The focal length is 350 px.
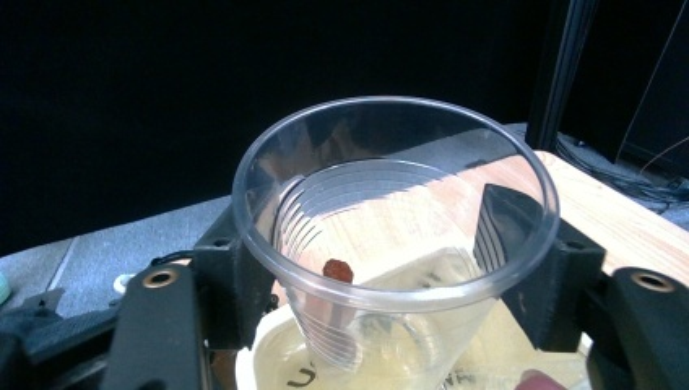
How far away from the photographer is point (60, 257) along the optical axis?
142.2 centimetres

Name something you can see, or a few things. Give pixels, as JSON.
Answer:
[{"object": "tub", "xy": [455, 364]}, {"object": "cup", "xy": [390, 203]}]

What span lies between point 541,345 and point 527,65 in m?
1.512

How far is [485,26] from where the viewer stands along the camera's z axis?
1.206 metres

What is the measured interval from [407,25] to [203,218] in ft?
3.659

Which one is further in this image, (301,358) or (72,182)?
(72,182)

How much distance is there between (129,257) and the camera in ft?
4.592

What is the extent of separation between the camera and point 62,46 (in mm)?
955

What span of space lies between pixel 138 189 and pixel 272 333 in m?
1.290

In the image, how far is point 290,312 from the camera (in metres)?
0.192

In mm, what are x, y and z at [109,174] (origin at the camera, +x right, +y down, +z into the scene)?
(-804, -73, 1206)

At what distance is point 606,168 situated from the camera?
1.407m

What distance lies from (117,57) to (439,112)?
3.855 ft

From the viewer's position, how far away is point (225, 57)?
3.527ft

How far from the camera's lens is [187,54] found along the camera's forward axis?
1045mm

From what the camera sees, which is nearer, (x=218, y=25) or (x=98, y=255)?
(x=218, y=25)

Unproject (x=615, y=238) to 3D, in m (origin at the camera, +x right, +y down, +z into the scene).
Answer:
(0.309, 0.048, 0.397)

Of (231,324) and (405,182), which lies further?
(405,182)
